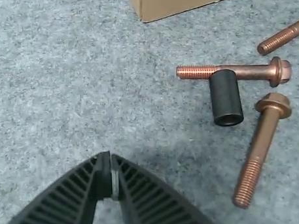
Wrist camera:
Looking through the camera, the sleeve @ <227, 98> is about 6.7 in away.
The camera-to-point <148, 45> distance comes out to 7.9 in.
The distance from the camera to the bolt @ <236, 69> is 7.3 in.
